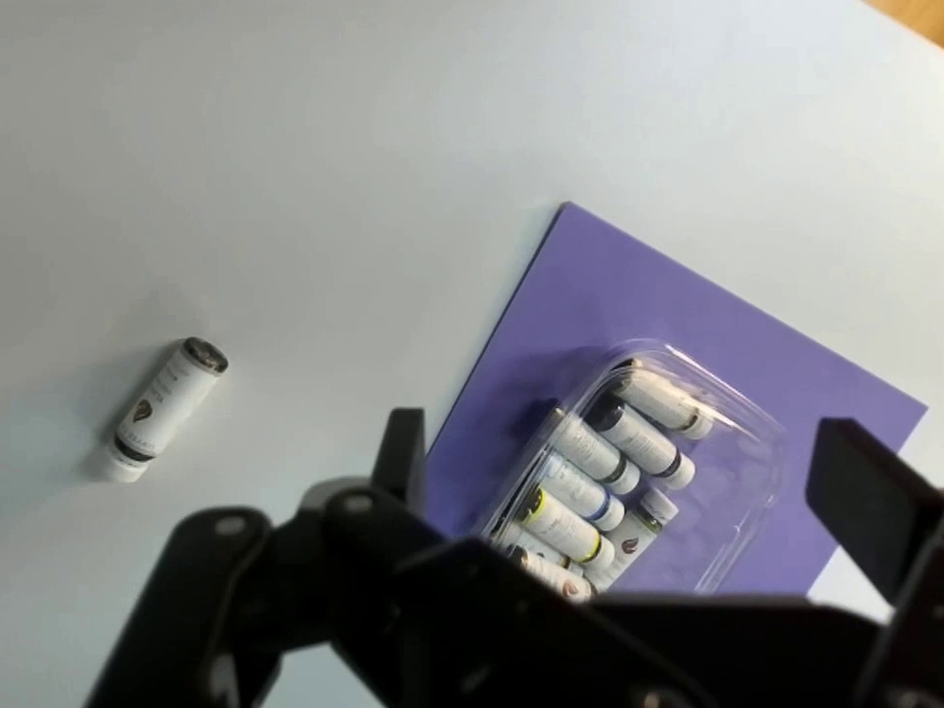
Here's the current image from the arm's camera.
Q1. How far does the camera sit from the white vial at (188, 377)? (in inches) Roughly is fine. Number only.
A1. 14

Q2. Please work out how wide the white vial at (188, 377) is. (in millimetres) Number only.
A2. 23

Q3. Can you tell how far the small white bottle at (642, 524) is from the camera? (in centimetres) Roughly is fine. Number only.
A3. 45

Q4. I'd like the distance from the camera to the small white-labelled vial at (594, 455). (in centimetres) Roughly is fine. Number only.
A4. 42

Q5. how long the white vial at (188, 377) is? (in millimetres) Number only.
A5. 81

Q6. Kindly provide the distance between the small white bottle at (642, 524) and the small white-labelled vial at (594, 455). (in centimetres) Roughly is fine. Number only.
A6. 7

